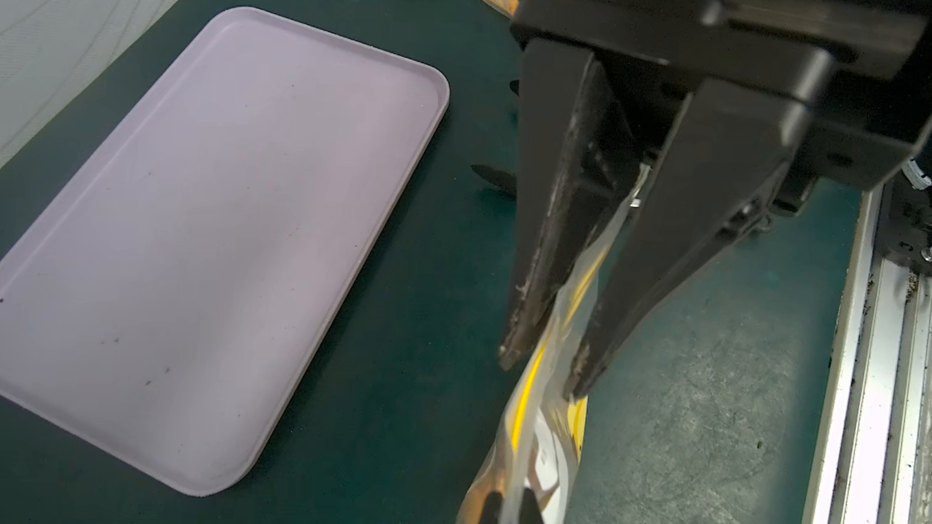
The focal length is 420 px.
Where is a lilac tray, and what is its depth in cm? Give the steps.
Position in the image: (149, 317)
Edges: (79, 436), (301, 25)
Span in pixels = sqrt((301 - 79)^2 + (436 - 25)^2) = 467 px
Physical span ≈ 38.6 cm
Distance from the camera = focal length * physical span / span in pixels = 420 * 38.6 / 467 = 34.7 cm
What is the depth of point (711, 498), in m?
0.28
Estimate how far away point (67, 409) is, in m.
0.30
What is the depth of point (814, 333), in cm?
32.4
